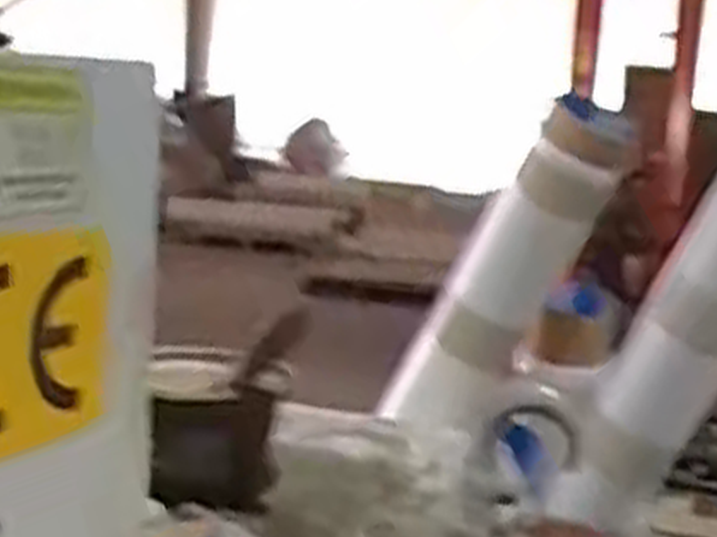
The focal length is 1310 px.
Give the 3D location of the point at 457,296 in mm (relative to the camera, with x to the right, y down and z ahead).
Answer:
(93, 26, 1221)

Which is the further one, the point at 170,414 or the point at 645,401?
the point at 645,401

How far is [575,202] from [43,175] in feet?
2.520

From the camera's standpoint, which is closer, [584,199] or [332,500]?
[332,500]

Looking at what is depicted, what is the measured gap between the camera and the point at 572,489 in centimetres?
117.2

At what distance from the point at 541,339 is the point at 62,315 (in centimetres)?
83.7

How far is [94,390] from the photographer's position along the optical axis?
1.675 ft

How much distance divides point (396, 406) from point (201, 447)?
15.97 inches

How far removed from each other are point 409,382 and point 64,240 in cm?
81.7

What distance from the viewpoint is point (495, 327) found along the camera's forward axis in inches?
48.70

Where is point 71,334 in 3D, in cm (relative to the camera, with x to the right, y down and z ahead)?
(-10.8, 2.5, 49.4)

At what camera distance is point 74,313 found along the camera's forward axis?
0.492 metres

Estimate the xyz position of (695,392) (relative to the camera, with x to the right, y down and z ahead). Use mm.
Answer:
(291, 107, 1134)

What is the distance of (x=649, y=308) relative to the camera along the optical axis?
3.654 ft

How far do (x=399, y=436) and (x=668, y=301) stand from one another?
25.7 cm

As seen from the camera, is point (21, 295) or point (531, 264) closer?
point (21, 295)

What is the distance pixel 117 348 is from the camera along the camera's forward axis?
1.749 feet

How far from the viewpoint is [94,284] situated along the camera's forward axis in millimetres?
502

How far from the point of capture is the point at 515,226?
3.875ft

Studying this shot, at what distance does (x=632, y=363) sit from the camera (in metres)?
1.146

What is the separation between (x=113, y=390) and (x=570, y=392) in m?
0.801

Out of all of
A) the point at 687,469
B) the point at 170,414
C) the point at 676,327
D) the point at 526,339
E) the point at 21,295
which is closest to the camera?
the point at 21,295

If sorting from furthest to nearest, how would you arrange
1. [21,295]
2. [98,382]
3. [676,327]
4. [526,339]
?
[526,339] → [676,327] → [98,382] → [21,295]
